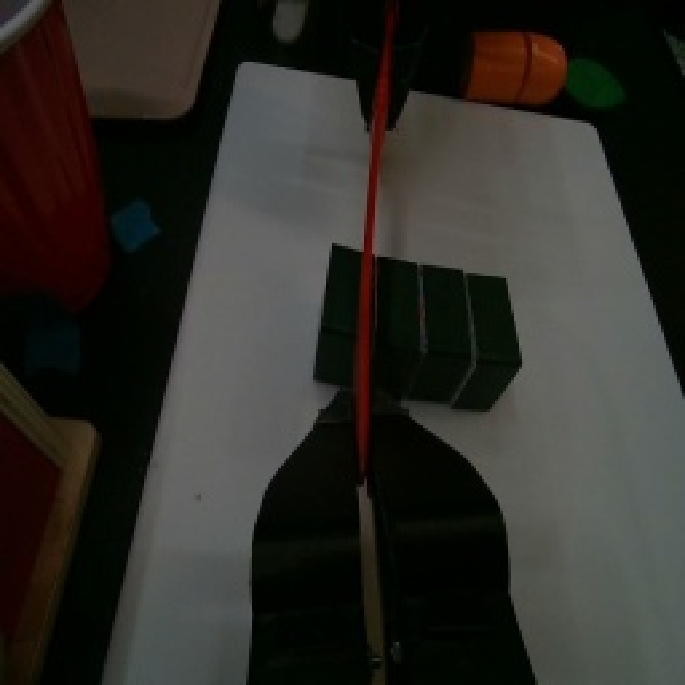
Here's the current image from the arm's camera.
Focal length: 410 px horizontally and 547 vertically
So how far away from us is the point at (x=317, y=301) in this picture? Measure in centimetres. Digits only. 19.0
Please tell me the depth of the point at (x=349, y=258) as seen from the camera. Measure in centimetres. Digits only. 16.4
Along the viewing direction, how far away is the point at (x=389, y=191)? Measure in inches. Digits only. 8.7
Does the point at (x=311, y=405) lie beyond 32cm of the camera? nope
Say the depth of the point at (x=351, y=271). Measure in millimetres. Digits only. 161
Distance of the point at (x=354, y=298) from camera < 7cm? nope
